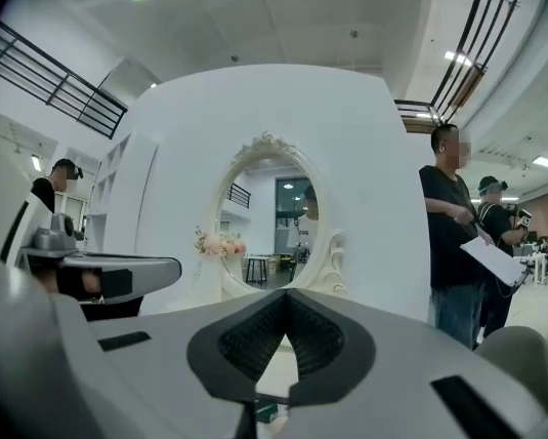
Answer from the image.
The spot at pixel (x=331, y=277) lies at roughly 47.3 cm from the camera.
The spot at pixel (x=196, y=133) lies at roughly 89.1 cm from the camera.
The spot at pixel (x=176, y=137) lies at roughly 98.2 cm from the camera.
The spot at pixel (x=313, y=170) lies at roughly 54.8 cm from the camera.
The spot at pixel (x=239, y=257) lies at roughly 70.9 cm from the camera.
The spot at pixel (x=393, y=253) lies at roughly 44.0 cm from the camera.
